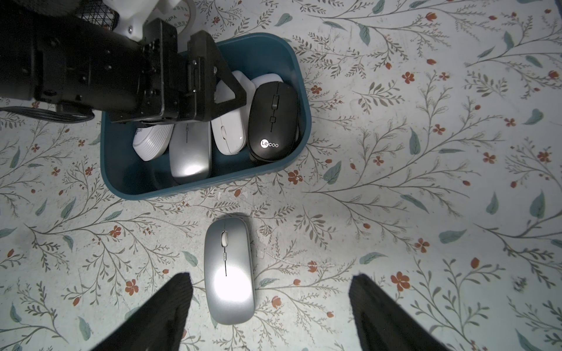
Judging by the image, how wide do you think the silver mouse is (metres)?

0.055

